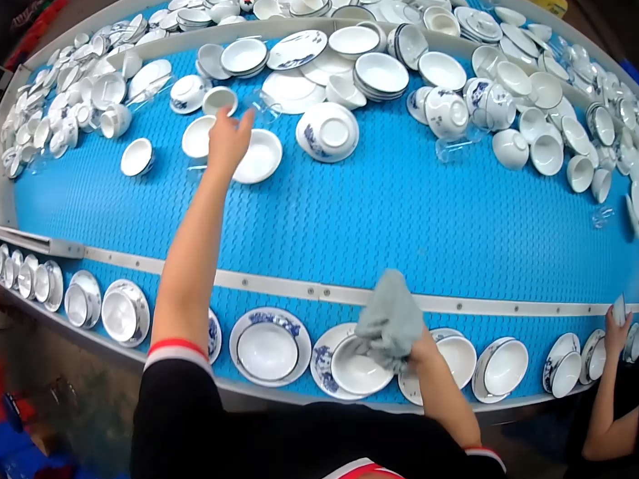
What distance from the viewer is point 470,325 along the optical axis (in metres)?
0.484

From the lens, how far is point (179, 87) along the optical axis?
0.537m

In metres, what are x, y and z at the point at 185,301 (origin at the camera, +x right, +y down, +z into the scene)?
(-0.164, 0.078, 0.313)

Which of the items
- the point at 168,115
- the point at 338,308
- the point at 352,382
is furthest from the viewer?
the point at 168,115

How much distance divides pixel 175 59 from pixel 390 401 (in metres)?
1.027

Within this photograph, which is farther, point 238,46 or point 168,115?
point 168,115

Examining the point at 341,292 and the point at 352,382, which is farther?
the point at 341,292

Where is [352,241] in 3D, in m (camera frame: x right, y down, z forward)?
(0.061, 0.004, 0.520)

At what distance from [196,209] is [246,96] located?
1.218ft

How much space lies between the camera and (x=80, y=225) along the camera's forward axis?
58.3 cm

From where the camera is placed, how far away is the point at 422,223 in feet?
1.693

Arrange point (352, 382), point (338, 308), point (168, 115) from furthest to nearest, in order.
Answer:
point (168, 115), point (338, 308), point (352, 382)

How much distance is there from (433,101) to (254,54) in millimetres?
408

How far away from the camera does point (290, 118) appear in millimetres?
563

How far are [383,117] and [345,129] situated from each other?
12.6 cm

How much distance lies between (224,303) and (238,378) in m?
0.155

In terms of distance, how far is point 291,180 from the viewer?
0.541m

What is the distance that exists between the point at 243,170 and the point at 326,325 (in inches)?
13.34

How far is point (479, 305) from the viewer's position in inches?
19.20

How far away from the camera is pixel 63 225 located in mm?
593

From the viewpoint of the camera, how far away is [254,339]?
1.558 ft

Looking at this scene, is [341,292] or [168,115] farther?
[168,115]

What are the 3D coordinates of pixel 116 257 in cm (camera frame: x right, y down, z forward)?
(-49.0, 4.3, 55.0)
